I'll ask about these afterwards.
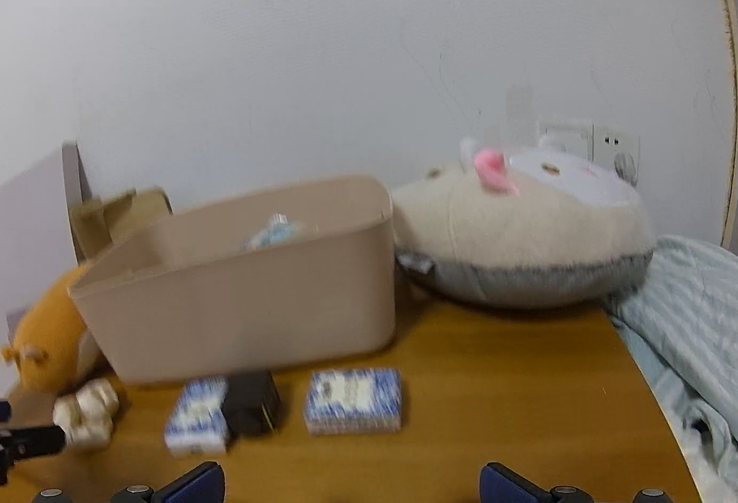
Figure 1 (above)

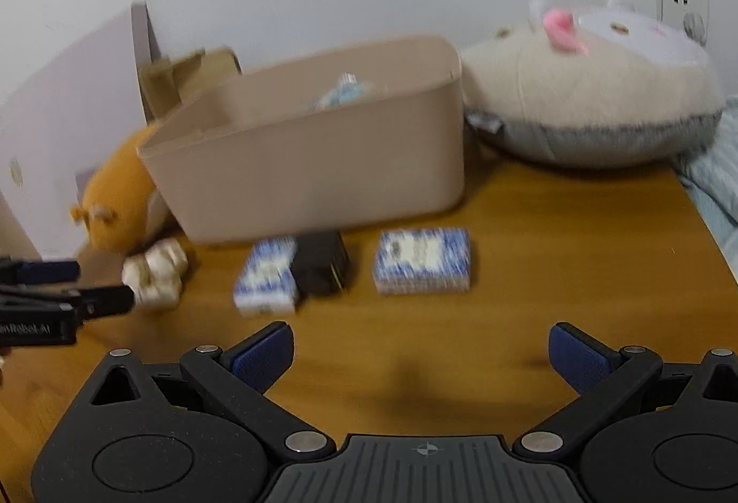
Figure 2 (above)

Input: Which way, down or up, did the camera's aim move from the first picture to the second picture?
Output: Down
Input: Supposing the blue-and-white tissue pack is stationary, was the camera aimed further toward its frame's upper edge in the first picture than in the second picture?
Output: Yes
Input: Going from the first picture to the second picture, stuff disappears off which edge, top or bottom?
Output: Top
